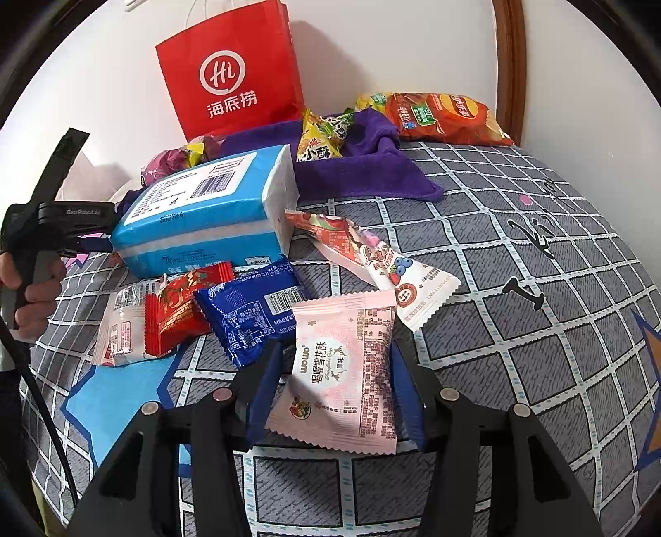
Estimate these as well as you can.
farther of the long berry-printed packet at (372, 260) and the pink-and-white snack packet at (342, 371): the long berry-printed packet
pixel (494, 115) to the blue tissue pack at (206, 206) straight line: 0.666 metres
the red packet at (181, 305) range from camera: 0.130 metres
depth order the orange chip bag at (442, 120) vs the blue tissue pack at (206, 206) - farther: the orange chip bag
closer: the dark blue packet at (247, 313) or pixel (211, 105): the dark blue packet at (247, 313)
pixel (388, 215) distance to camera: 0.197 metres
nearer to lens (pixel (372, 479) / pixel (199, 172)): pixel (372, 479)
